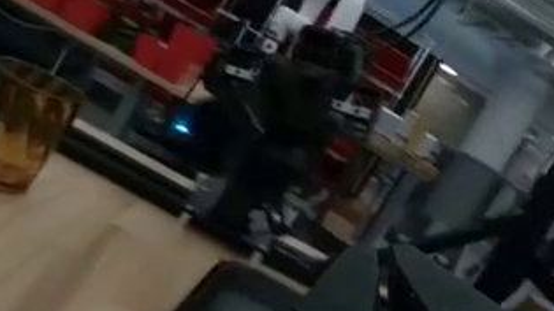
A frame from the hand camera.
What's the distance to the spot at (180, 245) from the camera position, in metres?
0.681

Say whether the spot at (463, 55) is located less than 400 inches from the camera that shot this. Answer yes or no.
yes

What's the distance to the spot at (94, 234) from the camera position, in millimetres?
595

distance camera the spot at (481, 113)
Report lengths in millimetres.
4909

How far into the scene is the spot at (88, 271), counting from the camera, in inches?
20.5

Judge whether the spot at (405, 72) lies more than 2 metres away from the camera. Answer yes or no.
yes

